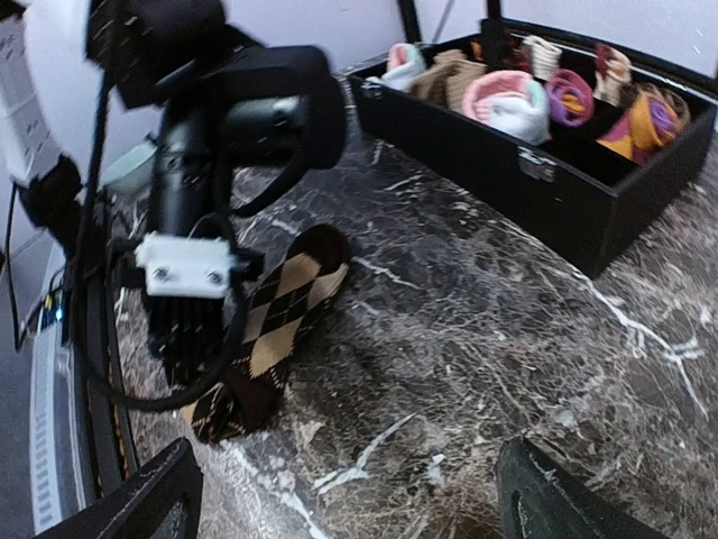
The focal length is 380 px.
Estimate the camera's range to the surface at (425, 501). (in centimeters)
17.4 cm.
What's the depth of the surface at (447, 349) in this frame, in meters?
0.235 m.
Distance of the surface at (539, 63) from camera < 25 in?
Yes.
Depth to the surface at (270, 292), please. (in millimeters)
301 mm.
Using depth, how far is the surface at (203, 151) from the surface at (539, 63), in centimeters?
39.4 cm.
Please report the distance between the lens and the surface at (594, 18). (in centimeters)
33.3 cm.
